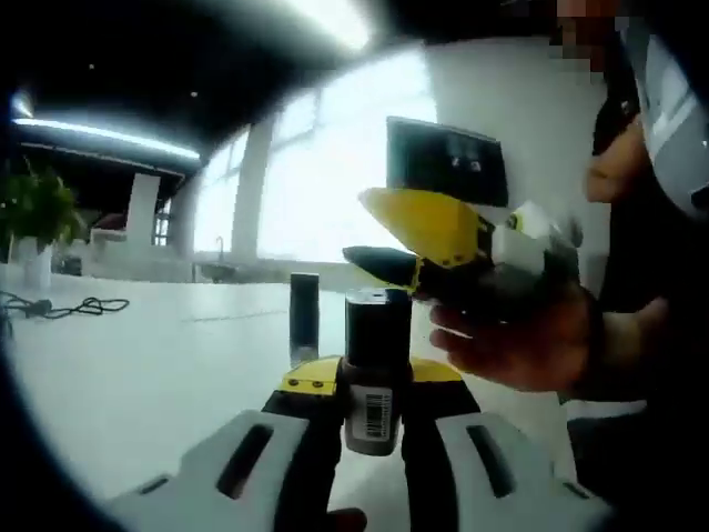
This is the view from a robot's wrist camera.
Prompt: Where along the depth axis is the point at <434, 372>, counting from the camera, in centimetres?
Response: about 9.2 cm

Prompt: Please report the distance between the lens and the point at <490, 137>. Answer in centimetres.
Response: about 101.0 cm

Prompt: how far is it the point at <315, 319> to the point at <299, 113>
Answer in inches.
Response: about 93.2 in

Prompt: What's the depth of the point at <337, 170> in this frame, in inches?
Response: about 64.2 in

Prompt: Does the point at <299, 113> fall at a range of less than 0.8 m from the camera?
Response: no

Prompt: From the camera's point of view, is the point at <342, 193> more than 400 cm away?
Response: no

